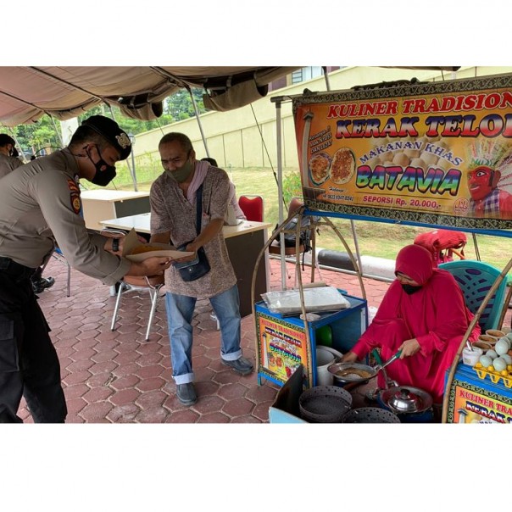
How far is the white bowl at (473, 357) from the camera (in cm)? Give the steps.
Opposite edges: (472, 346), (472, 367)
Actual size ≈ 10.0 cm
Size in pixels = 367 - 346 = 21 px
Focal length ≈ 420 px
Depth = focal length · actual size / size in pixels = 420 · 10.0 / 21 = 200.0 cm
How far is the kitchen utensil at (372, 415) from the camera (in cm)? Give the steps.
Opposite edges: (344, 420), (400, 420)
Actual size ≈ 31.2 cm
Size in pixels = 400 - 344 = 56 px
Depth = focal length · actual size / size in pixels = 420 · 31.2 / 56 = 234.0 cm
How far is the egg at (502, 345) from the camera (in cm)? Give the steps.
Opposite edges: (503, 336), (503, 355)
Actual size ≈ 8.7 cm
Size in pixels = 355 - 336 = 19 px
Depth = focal length · actual size / size in pixels = 420 · 8.7 / 19 = 192.3 cm
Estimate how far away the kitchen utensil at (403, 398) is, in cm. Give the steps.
Opposite edges: (379, 399), (432, 399)
Actual size ≈ 31.2 cm
Size in pixels = 432 - 379 = 53 px
Depth = focal length · actual size / size in pixels = 420 · 31.2 / 53 = 247.2 cm
